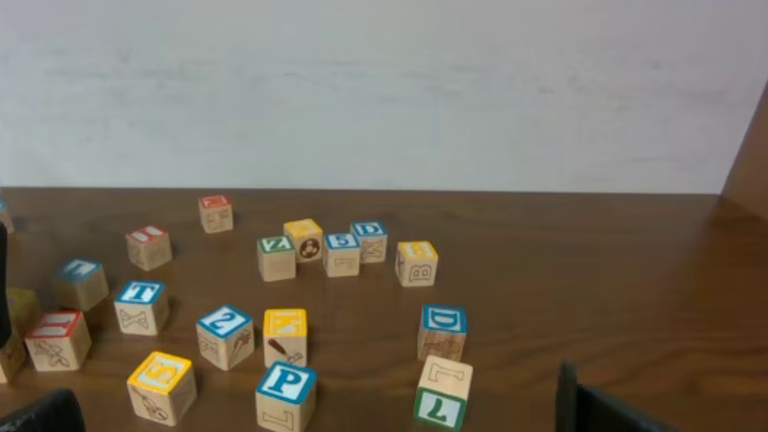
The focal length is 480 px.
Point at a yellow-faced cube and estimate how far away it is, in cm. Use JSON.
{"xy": [415, 260], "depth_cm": 42.6}
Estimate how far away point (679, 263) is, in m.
0.491
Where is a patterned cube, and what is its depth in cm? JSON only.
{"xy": [224, 327], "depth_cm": 33.4}
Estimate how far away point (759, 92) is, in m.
0.589
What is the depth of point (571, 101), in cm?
58.4
